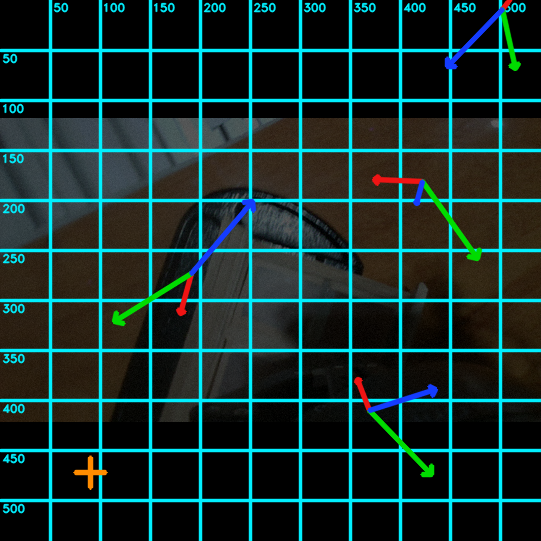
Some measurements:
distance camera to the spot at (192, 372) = 26.5 centimetres.
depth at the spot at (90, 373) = 29.6 centimetres.
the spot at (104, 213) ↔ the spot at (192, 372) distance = 13.8 centimetres.
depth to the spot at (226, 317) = 26.9 centimetres.
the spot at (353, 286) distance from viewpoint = 26.3 centimetres.
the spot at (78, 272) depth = 29.3 centimetres.
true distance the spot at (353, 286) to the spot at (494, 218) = 13.2 centimetres.
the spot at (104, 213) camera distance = 29.2 centimetres.
